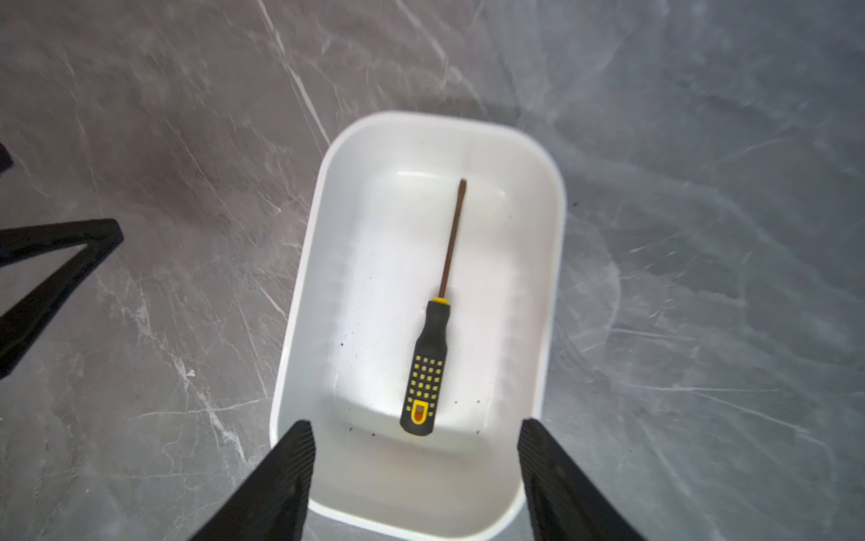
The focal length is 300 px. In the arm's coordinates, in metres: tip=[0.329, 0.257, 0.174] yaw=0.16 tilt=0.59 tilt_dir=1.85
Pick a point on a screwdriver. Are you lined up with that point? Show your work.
Screwdriver: pixel (430, 346)
Where the gripper would land: (436, 358)
Error right in the picture ≈ -0.004 m
Error up in the picture ≈ 0.009 m
Picture right, in the arm's axes = (cos(yaw), sin(yaw)) = (cos(0.16), sin(0.16)) = (0.987, 0.159)
Picture up, in the arm's axes = (-sin(yaw), cos(yaw)) = (-0.159, 0.987)
Move = error right * picture right + error up * picture up = -0.004 * (0.987, 0.159) + 0.009 * (-0.159, 0.987) = (-0.005, 0.008) m
New position = tip + move = (0.329, 0.257) + (-0.005, 0.008) = (0.324, 0.265) m
Distance to move = sqrt((-0.005)^2 + 0.008^2) = 0.009 m
Lined up (within 0.02 m)? 0.009 < 0.02, so yes
